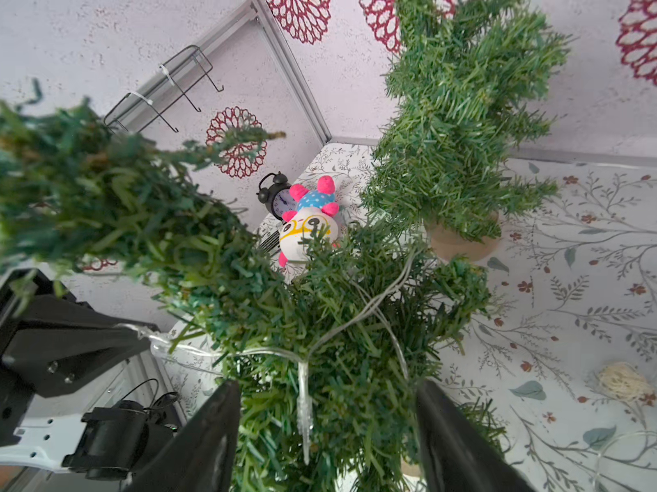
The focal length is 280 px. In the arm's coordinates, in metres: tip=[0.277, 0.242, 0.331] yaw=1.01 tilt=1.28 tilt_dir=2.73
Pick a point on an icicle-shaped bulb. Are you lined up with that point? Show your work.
Icicle-shaped bulb: at (304, 408)
Spot straight below the gripper: (373, 427)
Gap right in the picture ~ -0.026 m
Gap up in the picture ~ 0.006 m
Picture right, in the arm's axes = (cos(yaw), sin(yaw)) = (cos(1.01), sin(1.01)) = (0.532, 0.847)
Picture up, in the arm's axes = (-sin(yaw), cos(yaw)) = (-0.847, 0.532)
Move = gap right * picture right + gap up * picture up = -0.026 * (0.532, 0.847) + 0.006 * (-0.847, 0.532) = (-0.019, -0.019) m
Target = tip + move = (0.277, 0.242) + (-0.019, -0.019) = (0.258, 0.223) m
Length of the move = sqrt((-0.019)**2 + (-0.019)**2) = 0.027 m
Lined up (within 0.02 m)? 0.027 >= 0.02, so no
